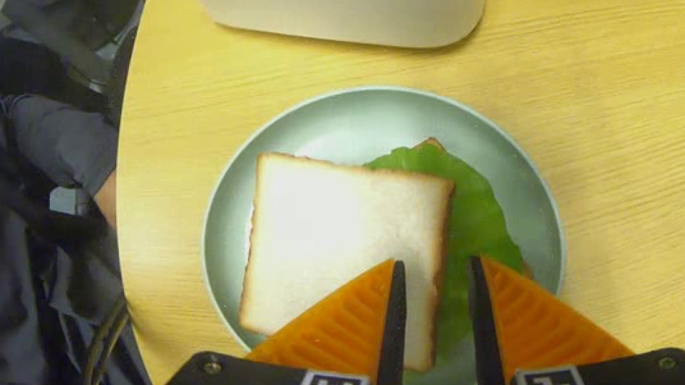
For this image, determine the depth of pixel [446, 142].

26.5 centimetres

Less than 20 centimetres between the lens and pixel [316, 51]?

no

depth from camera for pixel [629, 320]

23.5 centimetres

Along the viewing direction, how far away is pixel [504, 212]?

24.7 centimetres

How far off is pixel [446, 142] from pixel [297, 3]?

14.5 centimetres

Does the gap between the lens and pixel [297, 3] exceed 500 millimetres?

no

